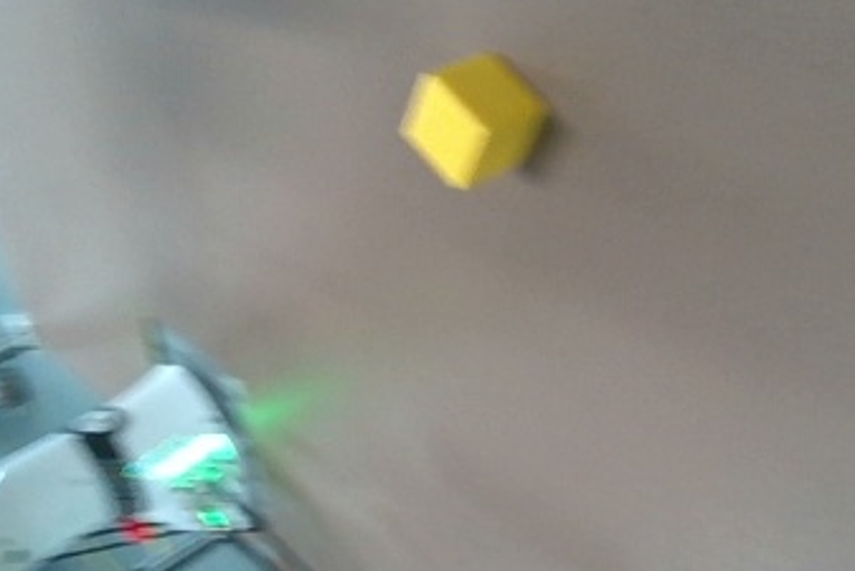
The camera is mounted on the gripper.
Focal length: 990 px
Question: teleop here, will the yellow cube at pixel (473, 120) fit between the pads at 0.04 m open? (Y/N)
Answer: N

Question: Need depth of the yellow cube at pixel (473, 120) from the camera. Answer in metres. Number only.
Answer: 0.525

